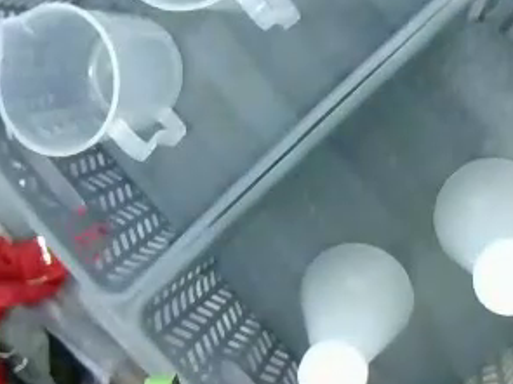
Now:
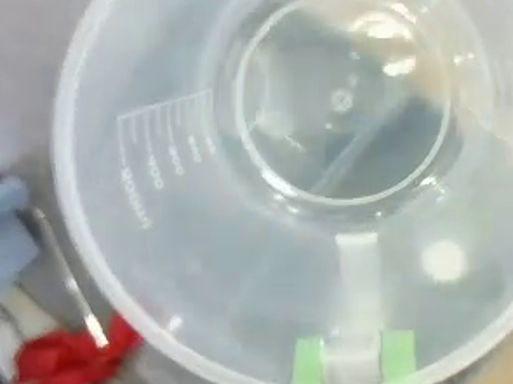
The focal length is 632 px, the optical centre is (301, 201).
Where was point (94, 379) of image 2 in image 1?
[28, 299]
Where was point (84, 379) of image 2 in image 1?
[16, 297]
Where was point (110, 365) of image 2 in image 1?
[50, 286]
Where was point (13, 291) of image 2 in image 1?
out of view
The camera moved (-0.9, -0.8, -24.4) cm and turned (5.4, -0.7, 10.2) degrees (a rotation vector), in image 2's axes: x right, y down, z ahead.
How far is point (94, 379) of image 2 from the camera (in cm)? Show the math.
Match in image 1: (28, 299)
Lens distortion: too large to triangulate
Depth ≈ 169.1 cm
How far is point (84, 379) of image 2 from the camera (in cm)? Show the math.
Match in image 1: (16, 297)
Lens distortion: too large to triangulate
Depth ≈ 166.9 cm
